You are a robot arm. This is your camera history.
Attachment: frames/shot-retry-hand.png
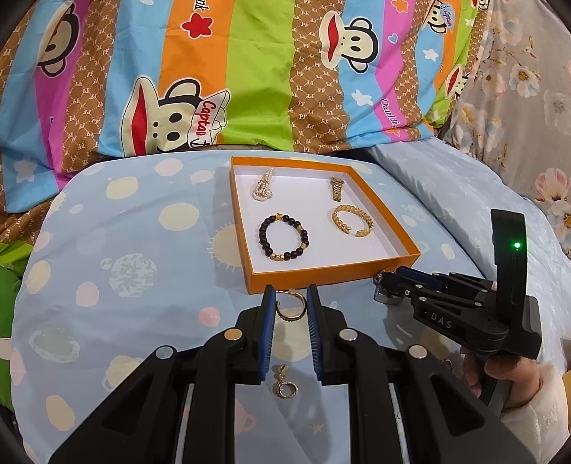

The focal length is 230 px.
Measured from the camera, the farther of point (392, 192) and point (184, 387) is point (392, 192).
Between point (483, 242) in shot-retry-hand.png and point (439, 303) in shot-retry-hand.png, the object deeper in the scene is point (483, 242) in shot-retry-hand.png.
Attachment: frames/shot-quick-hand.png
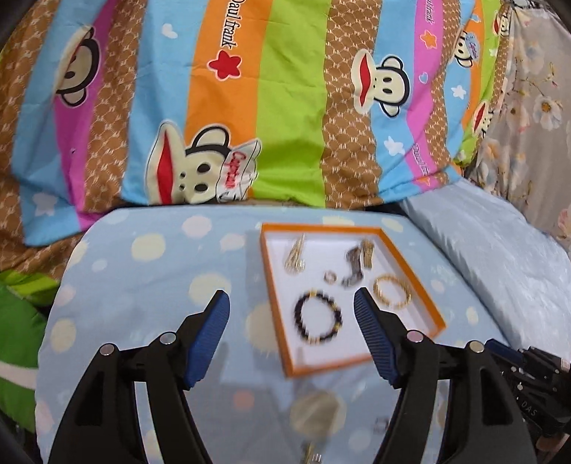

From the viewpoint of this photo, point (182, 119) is 32.5 cm away.
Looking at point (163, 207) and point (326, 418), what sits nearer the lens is point (326, 418).
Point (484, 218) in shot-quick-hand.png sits 52.0 cm from the camera.
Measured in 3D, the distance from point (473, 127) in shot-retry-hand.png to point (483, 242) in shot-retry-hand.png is 92.8 cm.
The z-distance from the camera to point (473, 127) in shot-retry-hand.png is 77.6 cm.
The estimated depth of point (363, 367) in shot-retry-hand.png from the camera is 5.7 cm.
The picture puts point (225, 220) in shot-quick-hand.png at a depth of 35.1 cm.
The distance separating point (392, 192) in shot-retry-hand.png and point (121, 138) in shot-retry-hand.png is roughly 53.1 cm.
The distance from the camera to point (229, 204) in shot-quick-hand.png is 40.5 cm.
